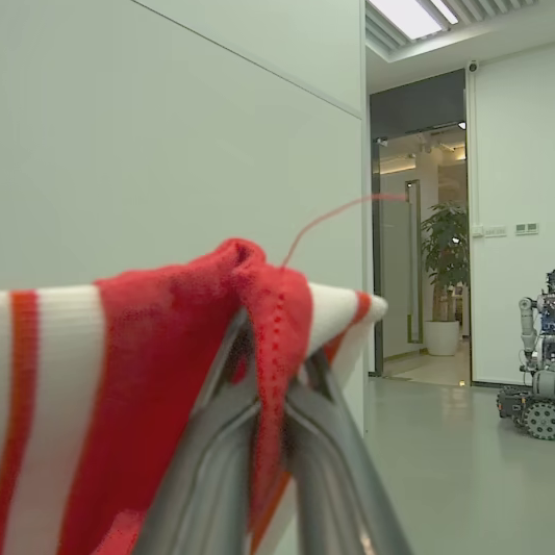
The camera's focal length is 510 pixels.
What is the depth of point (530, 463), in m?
2.127
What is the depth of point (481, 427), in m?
2.664
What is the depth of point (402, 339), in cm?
451.6
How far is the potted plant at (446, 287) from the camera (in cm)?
417.4
